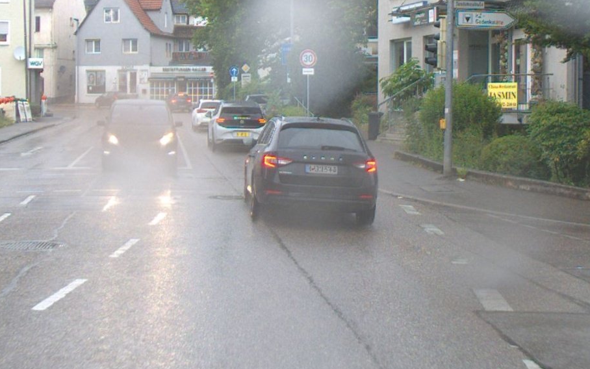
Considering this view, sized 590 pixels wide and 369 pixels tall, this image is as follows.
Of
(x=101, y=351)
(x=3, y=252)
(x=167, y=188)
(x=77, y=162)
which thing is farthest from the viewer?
(x=77, y=162)

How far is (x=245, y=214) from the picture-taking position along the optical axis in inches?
611

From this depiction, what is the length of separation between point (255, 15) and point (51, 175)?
28.8 meters

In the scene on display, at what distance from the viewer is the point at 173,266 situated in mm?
10500

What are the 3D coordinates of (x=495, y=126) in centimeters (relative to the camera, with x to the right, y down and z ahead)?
(531, -146, 2773)

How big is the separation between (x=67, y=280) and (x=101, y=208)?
6.31 m

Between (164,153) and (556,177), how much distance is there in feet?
31.0

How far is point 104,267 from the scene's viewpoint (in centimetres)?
1043

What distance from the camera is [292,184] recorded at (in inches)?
545

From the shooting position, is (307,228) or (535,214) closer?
(307,228)

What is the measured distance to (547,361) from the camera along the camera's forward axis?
708cm

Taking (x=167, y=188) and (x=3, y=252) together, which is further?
(x=167, y=188)

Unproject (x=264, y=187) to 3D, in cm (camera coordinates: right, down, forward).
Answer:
(-41, 4, 1404)

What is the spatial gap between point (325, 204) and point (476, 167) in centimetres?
940

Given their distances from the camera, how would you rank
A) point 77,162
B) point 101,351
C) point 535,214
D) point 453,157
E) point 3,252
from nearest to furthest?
point 101,351, point 3,252, point 535,214, point 453,157, point 77,162

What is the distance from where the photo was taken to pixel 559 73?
29.4 m

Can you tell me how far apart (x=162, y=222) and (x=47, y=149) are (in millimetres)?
19618

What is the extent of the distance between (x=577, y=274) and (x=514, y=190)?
33.5 ft

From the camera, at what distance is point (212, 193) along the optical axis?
18565 mm

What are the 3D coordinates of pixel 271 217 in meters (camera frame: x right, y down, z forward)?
(-0.32, 0.42, 14.21)

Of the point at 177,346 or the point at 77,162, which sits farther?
the point at 77,162

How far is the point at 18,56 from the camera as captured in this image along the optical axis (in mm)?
71240

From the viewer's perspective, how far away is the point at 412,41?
39.8 meters
